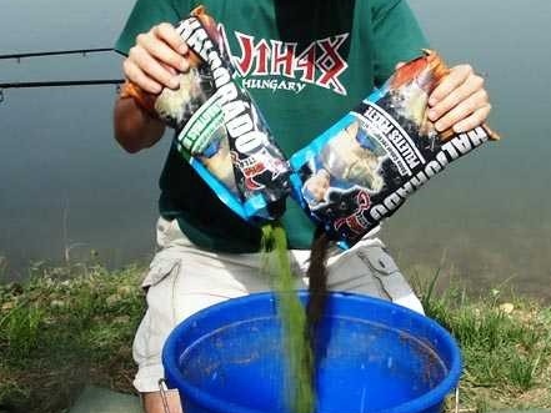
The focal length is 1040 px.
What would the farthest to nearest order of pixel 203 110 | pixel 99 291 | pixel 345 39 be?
pixel 99 291
pixel 345 39
pixel 203 110

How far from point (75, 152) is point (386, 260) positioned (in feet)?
13.2

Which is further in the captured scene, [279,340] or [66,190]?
[66,190]

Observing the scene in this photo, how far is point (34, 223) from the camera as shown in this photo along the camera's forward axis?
566 centimetres

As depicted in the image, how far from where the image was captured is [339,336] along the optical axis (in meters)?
2.43

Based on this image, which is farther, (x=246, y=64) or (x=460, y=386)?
(x=460, y=386)

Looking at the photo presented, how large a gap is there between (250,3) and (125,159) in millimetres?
3878

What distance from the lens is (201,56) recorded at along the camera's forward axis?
219cm

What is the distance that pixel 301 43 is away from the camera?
259 cm

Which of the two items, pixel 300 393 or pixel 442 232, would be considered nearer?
pixel 300 393

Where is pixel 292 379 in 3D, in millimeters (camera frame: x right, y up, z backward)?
(42, -400, -2430)

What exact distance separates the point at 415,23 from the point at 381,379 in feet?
3.12

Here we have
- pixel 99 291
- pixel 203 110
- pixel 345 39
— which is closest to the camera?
pixel 203 110

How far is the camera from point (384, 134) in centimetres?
217

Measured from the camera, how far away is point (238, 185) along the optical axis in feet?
7.29

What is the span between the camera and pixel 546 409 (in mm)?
2853

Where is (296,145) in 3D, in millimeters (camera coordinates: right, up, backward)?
(54, 154, -2604)

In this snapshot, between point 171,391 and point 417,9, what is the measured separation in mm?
7394

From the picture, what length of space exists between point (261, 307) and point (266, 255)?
13 cm

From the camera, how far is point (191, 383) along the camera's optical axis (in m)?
2.22

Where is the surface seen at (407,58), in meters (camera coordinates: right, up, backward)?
(0.34, 0.38, -2.61)

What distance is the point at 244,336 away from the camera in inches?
94.8

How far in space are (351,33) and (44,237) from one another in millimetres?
3230
